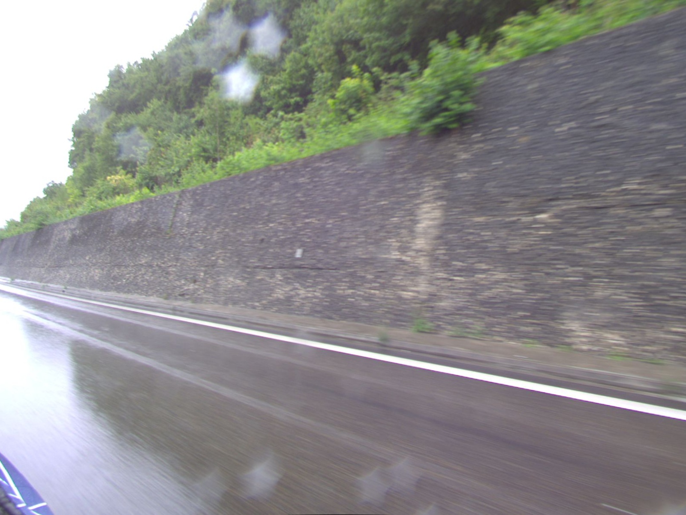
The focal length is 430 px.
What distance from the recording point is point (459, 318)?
7.34m

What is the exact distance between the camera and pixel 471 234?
7.70m

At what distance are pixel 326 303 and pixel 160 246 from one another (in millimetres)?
9690

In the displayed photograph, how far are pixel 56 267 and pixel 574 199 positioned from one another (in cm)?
2915

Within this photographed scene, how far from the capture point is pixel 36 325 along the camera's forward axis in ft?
34.0

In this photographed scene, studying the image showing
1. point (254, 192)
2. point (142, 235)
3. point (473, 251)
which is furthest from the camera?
point (142, 235)

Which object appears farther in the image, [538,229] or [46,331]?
[46,331]

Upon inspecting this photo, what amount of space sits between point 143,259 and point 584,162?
1611 centimetres

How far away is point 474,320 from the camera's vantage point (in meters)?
7.14

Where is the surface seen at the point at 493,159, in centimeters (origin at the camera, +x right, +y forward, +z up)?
(276, 786, 175)

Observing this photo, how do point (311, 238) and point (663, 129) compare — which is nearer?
point (663, 129)

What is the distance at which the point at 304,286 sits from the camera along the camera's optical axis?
10.3m

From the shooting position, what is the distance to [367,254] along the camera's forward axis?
920cm

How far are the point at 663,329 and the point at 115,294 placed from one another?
18983mm

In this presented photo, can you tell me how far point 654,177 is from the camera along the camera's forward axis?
6018 mm

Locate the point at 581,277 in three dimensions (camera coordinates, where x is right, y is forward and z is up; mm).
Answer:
(3507, 6315, -278)

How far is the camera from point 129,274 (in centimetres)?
1792

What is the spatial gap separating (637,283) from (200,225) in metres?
12.7

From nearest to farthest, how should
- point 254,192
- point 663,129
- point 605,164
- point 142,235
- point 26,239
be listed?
point 663,129, point 605,164, point 254,192, point 142,235, point 26,239

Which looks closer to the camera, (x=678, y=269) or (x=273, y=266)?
(x=678, y=269)

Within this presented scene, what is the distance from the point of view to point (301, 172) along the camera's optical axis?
465 inches

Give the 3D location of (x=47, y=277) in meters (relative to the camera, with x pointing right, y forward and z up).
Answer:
(-19.26, 27.83, -1.23)

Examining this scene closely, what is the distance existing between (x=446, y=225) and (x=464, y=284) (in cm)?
128
